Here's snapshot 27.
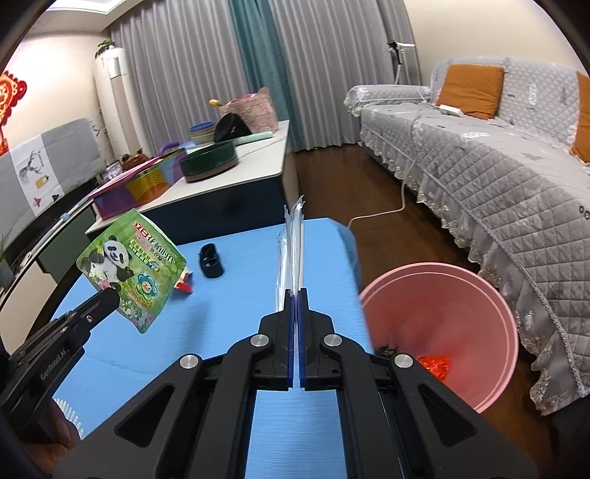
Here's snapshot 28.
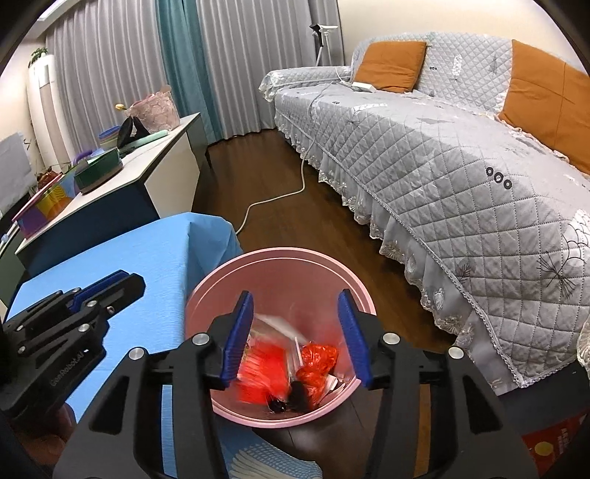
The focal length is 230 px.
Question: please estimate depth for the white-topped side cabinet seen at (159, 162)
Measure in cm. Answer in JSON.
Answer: {"estimate_cm": 44.8}

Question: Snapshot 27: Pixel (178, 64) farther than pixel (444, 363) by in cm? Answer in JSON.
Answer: {"estimate_cm": 117.1}

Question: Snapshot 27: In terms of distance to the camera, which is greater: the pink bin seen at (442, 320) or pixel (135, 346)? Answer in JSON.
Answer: {"estimate": "pink bin seen at (442, 320)"}

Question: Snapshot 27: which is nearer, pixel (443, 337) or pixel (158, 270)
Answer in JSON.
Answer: {"estimate": "pixel (158, 270)"}

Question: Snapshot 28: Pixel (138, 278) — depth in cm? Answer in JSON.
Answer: {"estimate_cm": 13.3}

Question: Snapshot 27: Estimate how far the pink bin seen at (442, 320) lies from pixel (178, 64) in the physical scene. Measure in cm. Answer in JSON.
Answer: {"estimate_cm": 265.0}

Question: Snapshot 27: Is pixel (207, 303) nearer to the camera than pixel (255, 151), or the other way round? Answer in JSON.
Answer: {"estimate": "pixel (207, 303)"}

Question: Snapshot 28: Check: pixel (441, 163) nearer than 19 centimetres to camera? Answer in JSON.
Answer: {"estimate": false}

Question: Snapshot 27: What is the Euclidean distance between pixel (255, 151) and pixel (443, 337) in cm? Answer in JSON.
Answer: {"estimate_cm": 64.7}

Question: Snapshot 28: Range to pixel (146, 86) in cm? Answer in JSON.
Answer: {"estimate_cm": 137.7}

